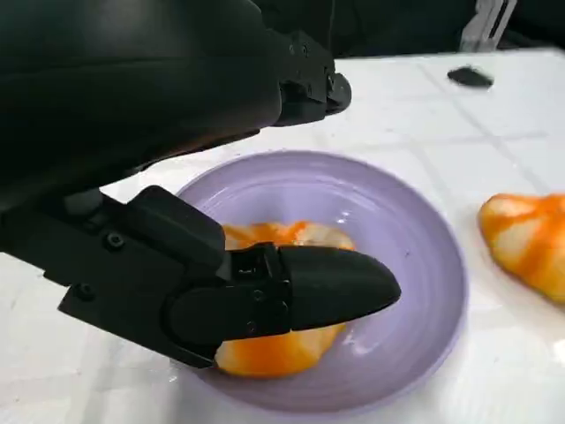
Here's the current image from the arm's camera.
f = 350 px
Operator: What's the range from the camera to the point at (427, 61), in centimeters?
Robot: About 50 centimeters from the camera.
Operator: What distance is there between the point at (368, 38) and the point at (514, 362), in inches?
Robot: Approximately 25 inches.
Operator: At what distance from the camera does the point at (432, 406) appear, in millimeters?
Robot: 181 millimeters, roughly.
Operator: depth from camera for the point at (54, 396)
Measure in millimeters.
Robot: Roughly 181 millimeters from the viewpoint.
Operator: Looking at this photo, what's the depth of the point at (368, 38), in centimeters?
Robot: Its depth is about 66 centimeters.
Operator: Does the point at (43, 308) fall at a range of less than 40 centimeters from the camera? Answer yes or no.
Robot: yes
